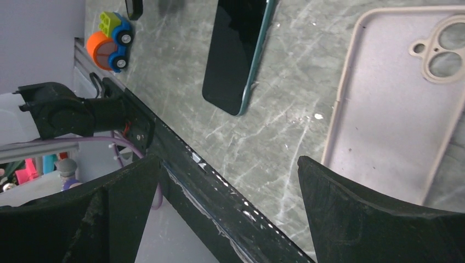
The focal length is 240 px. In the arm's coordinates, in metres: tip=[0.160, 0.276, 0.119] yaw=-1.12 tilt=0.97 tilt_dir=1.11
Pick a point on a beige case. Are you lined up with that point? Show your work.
Beige case: pixel (399, 104)
Going straight down, the gripper lands at: (307, 136)
Error right in the image ~ 0.072 m
Error up in the image ~ 0.033 m
Image right, in the arm's axes = (cos(yaw), sin(yaw)) = (cos(-1.12), sin(-1.12)) = (0.436, -0.900)
Image up, in the arm's axes = (-sin(yaw), cos(yaw)) = (0.900, 0.436)
Move = error right * image right + error up * image up = 0.072 * (0.436, -0.900) + 0.033 * (0.900, 0.436) = (0.061, -0.050) m
Goal = tip + move = (0.160, 0.276) + (0.061, -0.050) = (0.221, 0.226) m
Length of the move = sqrt(0.061**2 + (-0.050)**2) = 0.079 m
Lined up (within 0.02 m)? 0.079 >= 0.02, so no
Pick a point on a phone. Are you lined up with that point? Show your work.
Phone: pixel (244, 16)
Going straight down, the gripper lands at: (307, 136)
Error right in the image ~ -0.068 m
Error up in the image ~ 0.119 m
Image right, in the arm's axes = (cos(yaw), sin(yaw)) = (cos(-1.12), sin(-1.12)) = (0.436, -0.900)
Image up, in the arm's axes = (-sin(yaw), cos(yaw)) = (0.900, 0.436)
Move = error right * image right + error up * image up = -0.068 * (0.436, -0.900) + 0.119 * (0.900, 0.436) = (0.077, 0.113) m
Goal = tip + move = (0.160, 0.276) + (0.077, 0.113) = (0.237, 0.389) m
Length of the move = sqrt(0.077**2 + 0.113**2) = 0.137 m
Lined up (within 0.02 m)? 0.137 >= 0.02, so no
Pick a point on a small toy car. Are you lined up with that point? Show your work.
Small toy car: pixel (108, 42)
Going straight down, the gripper lands at: (307, 136)
Error right in the image ~ -0.346 m
Error up in the image ~ 0.128 m
Image right, in the arm's axes = (cos(yaw), sin(yaw)) = (cos(-1.12), sin(-1.12)) = (0.436, -0.900)
Image up, in the arm's axes = (-sin(yaw), cos(yaw)) = (0.900, 0.436)
Move = error right * image right + error up * image up = -0.346 * (0.436, -0.900) + 0.128 * (0.900, 0.436) = (-0.036, 0.367) m
Goal = tip + move = (0.160, 0.276) + (-0.036, 0.367) = (0.124, 0.643) m
Length of the move = sqrt((-0.036)**2 + 0.367**2) = 0.369 m
Lined up (within 0.02 m)? 0.369 >= 0.02, so no
